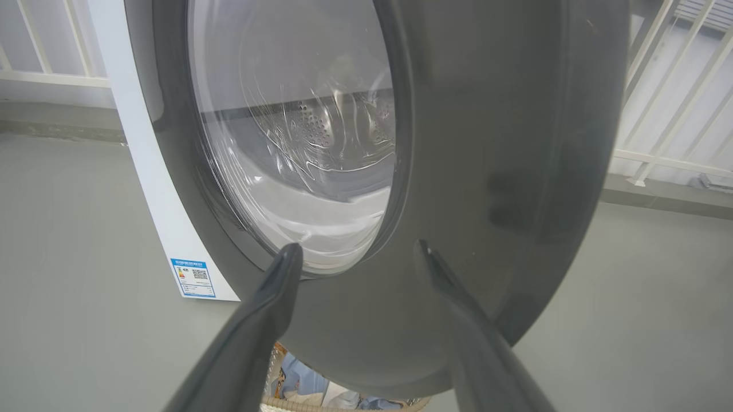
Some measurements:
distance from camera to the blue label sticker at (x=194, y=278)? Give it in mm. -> around 552 millimetres
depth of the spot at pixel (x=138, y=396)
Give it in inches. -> around 17.1 inches
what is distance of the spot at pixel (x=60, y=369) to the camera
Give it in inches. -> around 17.5 inches
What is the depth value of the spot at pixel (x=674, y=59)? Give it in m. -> around 1.083 metres
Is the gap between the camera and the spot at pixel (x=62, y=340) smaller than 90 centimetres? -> yes
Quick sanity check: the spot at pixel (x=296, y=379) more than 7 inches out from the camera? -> yes
